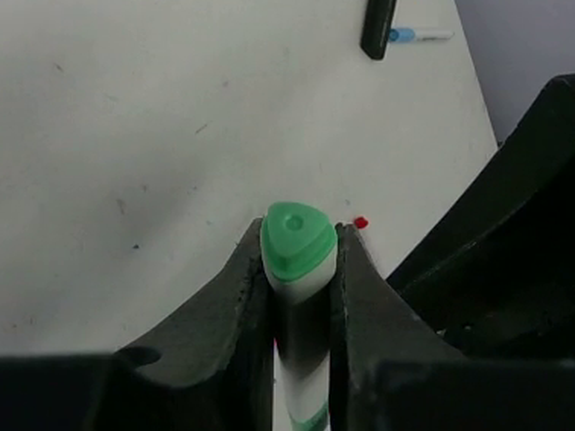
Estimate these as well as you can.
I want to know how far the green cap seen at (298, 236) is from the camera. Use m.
0.099 metres
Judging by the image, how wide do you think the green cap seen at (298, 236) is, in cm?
1.3 centimetres
